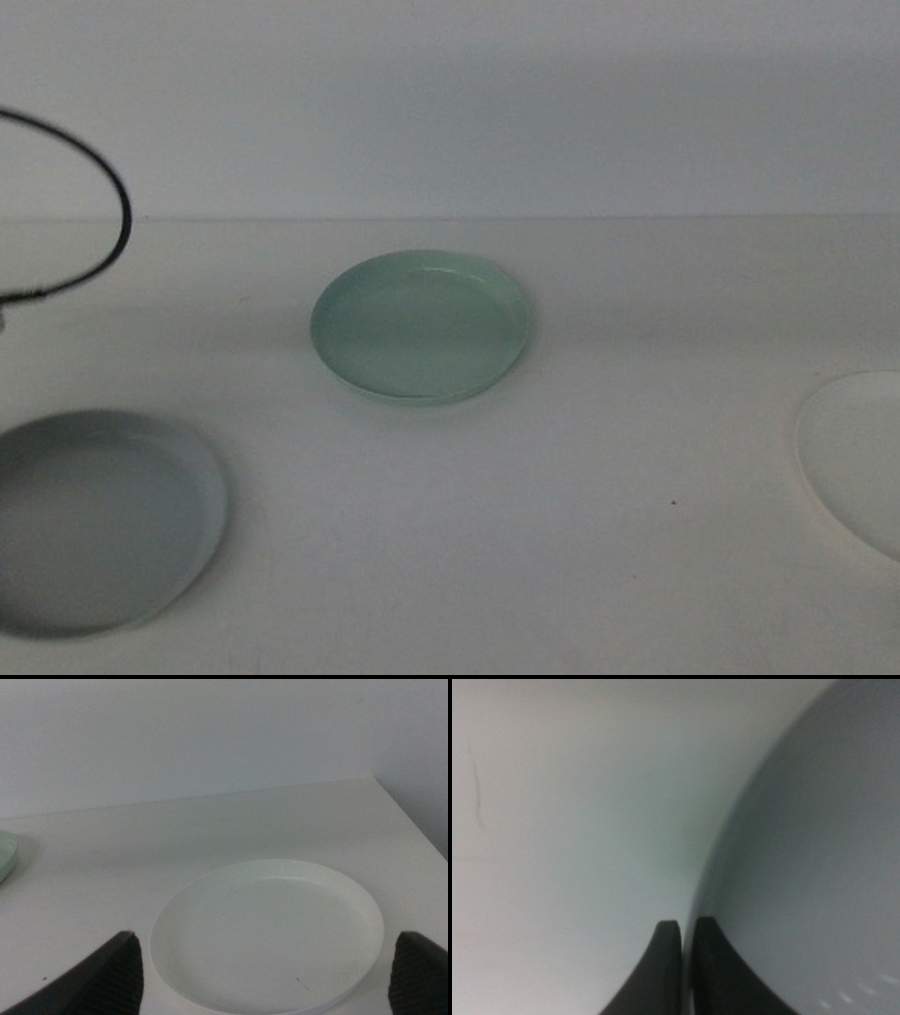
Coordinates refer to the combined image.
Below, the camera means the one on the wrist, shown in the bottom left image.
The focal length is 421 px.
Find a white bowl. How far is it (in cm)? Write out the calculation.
Position in the image: (267, 933)
Opposite edges: (151, 936), (383, 936)
Size in the image = 383 - 151 = 232 px
Actual size ~ 18.3 cm
Depth = focal length * actual size / size in the image = 421 * 18.3 / 232 = 33.2 cm
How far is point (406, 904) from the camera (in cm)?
37.2
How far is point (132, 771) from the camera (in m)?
0.63
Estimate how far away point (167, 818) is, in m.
0.60
